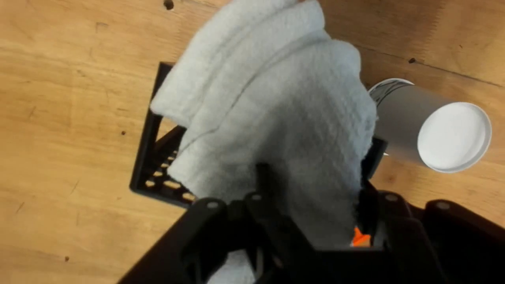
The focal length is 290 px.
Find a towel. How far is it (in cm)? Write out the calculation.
Position in the image: (262, 91)
Endpoints: (176, 64), (369, 146)
Size in the image = sqrt((369 - 176)^2 + (146 - 64)^2) = 210 px
Real size: about 10.0 cm
Depth = focal length * real size / size in the image = 290 * 10.0 / 210 = 13.8 cm
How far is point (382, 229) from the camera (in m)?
0.109
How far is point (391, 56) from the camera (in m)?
0.276
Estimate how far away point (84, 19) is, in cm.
26.8
